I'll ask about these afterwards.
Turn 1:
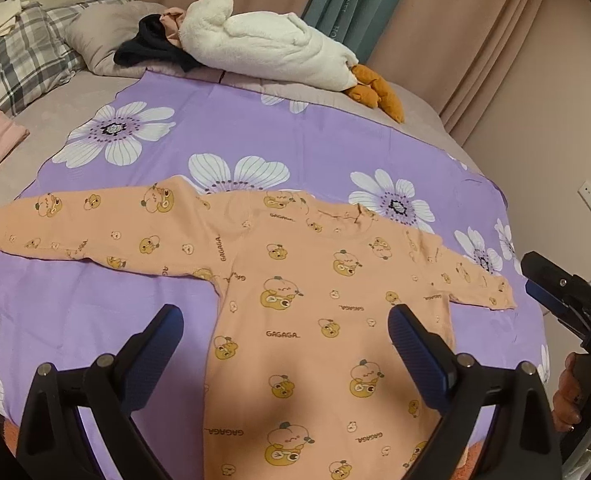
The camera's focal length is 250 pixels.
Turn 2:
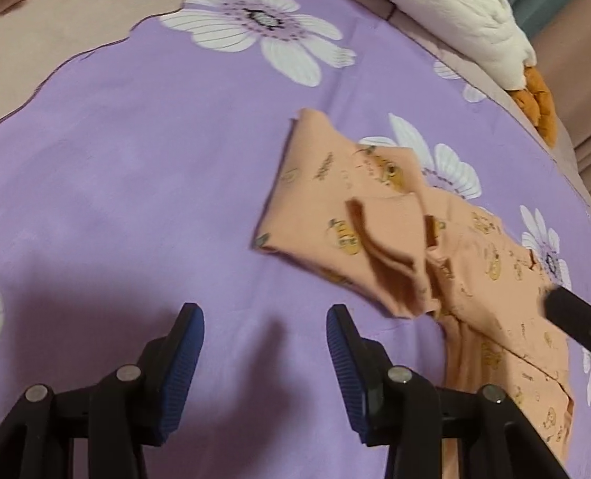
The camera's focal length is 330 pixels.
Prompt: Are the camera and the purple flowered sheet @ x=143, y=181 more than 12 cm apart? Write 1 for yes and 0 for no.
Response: 1

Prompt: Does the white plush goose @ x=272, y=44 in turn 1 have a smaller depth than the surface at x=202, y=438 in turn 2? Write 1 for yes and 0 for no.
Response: 0

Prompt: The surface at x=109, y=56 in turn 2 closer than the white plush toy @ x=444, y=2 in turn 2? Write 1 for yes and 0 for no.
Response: 1

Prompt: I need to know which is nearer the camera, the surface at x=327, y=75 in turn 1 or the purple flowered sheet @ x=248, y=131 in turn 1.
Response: The purple flowered sheet @ x=248, y=131 in turn 1.

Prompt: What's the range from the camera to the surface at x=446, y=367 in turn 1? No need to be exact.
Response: 7 cm.

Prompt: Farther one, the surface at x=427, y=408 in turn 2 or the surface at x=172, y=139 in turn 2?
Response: The surface at x=172, y=139 in turn 2.

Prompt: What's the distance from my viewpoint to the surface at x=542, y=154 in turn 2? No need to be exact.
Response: 54 cm.

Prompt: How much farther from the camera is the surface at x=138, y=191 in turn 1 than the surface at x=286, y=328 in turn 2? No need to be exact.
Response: 12 cm.

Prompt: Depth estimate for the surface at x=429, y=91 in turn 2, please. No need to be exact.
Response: 45 cm.

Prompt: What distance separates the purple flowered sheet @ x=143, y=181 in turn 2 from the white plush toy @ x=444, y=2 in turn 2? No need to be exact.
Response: 56 cm.

